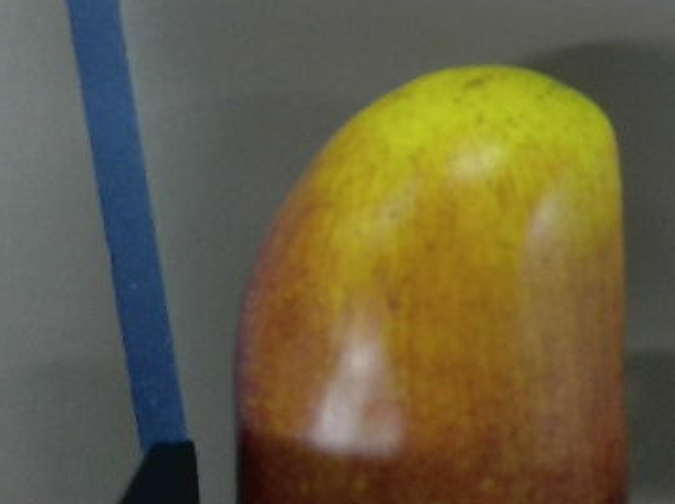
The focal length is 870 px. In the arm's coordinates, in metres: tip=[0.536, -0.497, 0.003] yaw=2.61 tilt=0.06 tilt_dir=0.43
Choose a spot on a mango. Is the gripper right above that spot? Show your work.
Mango: pixel (435, 348)
Where the gripper would land: (455, 417)
Error right in the image: about -0.005 m
Error up in the image: about 0.036 m
Image right, in the arm's axes = (cos(yaw), sin(yaw)) = (cos(2.61), sin(2.61)) = (-0.862, 0.507)
Image up, in the arm's axes = (-sin(yaw), cos(yaw)) = (-0.507, -0.862)
Move = error right * image right + error up * image up = -0.005 * (-0.862, 0.507) + 0.036 * (-0.507, -0.862) = (-0.014, -0.034) m
New position = tip + move = (0.536, -0.497) + (-0.014, -0.034) = (0.522, -0.531) m
Length of the move = sqrt((-0.014)^2 + (-0.034)^2) = 0.037 m
Lined up (within 0.02 m)? 0.037 >= 0.02, so no
